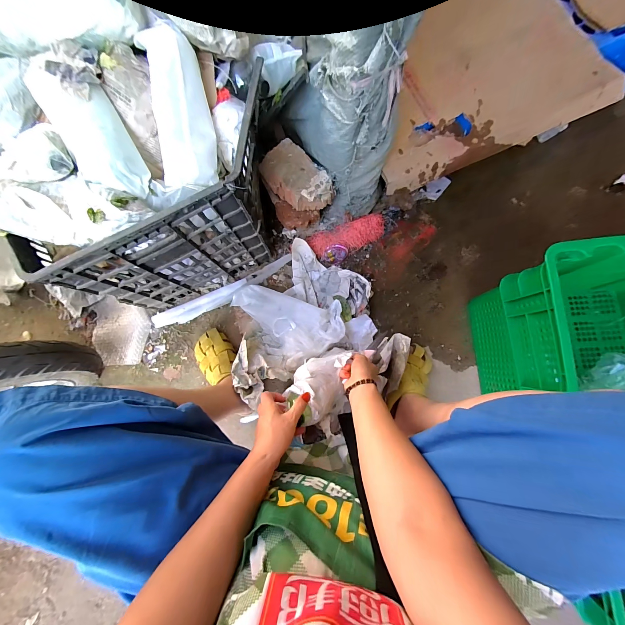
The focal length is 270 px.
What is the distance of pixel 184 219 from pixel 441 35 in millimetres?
845

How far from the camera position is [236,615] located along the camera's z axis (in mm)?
227

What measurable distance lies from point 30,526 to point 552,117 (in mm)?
1240

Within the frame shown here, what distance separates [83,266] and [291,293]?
0.44 m

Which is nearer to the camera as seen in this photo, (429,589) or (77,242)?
(429,589)

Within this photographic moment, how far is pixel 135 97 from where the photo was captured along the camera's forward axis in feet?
1.68

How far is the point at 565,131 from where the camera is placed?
0.81 m

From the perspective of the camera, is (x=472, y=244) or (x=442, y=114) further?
(x=472, y=244)

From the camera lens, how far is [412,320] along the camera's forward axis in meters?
0.76

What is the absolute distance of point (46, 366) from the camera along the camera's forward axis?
0.54 m

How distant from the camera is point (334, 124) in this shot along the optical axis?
1.752 feet

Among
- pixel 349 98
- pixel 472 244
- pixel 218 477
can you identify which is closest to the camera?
pixel 218 477

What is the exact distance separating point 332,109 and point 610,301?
34.18 inches

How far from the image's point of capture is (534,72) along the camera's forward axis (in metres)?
0.70

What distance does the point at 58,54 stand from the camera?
1.570ft

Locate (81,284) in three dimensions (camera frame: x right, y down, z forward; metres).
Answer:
(-0.457, -0.055, 0.531)

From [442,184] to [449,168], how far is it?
0.12 metres

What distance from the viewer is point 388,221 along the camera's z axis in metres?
0.80

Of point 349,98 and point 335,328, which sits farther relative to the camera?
point 335,328

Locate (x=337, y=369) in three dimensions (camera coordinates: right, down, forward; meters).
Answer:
(0.054, 0.125, 0.587)

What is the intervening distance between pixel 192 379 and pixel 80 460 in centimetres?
48.4

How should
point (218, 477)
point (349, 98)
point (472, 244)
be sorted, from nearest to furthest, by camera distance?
1. point (218, 477)
2. point (349, 98)
3. point (472, 244)

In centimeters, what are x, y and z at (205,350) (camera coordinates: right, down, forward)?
(-29.4, 10.5, 73.6)
